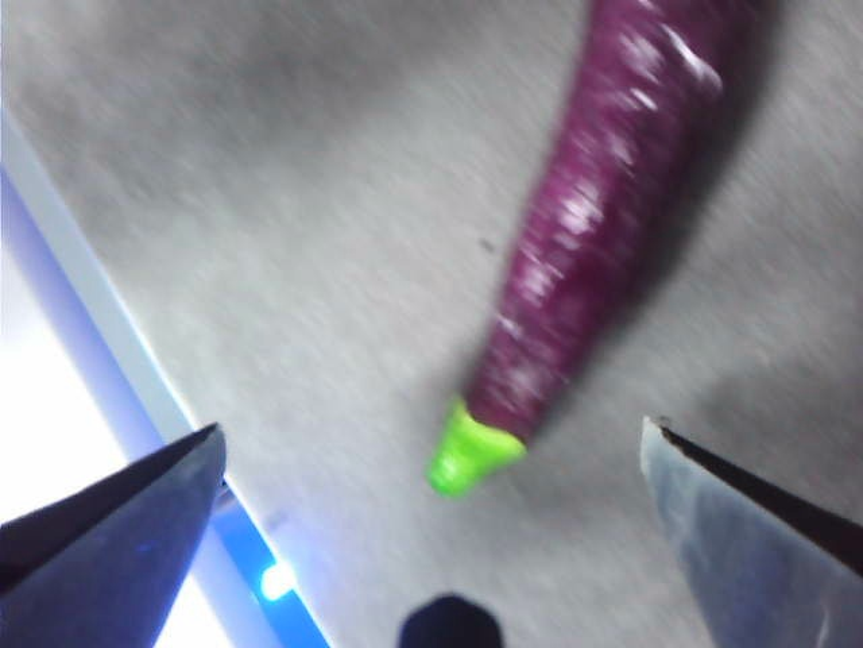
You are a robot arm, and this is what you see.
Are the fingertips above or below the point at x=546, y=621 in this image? Above
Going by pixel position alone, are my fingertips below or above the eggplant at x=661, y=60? Below
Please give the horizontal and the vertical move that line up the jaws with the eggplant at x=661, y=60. Right 4.9 centimeters; up 7.8 centimeters
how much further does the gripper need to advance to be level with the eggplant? 3.2 centimeters
